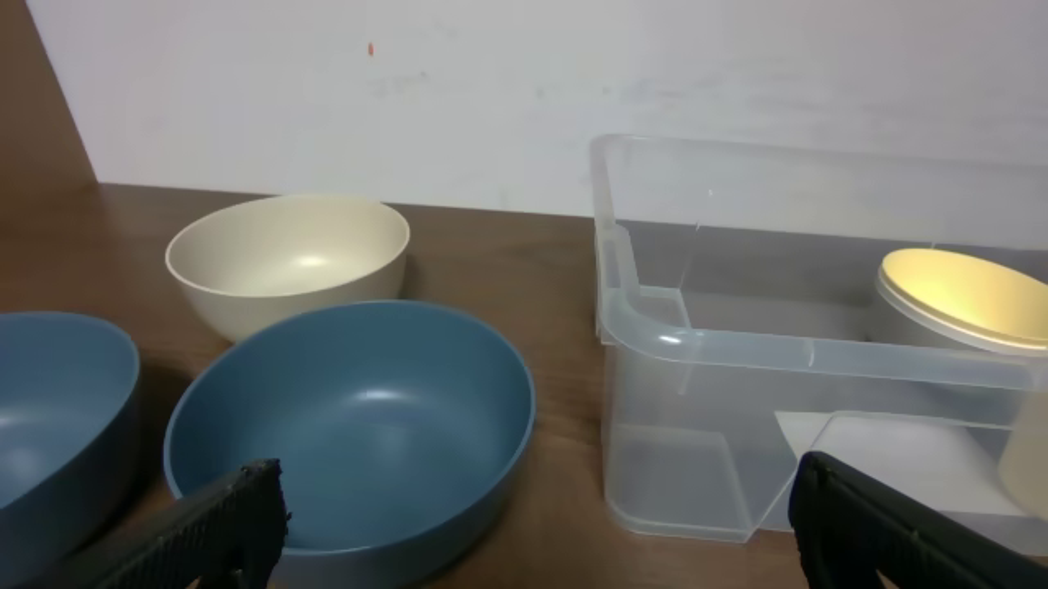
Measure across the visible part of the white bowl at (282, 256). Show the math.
Real size ≈ 15.8 cm
Edge pixels: (182, 288), (407, 225)
Apparent size = √((407 − 182)² + (288 − 225)²) = 234 px
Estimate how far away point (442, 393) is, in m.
0.332
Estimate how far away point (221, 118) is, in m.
0.565
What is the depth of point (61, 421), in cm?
30.7
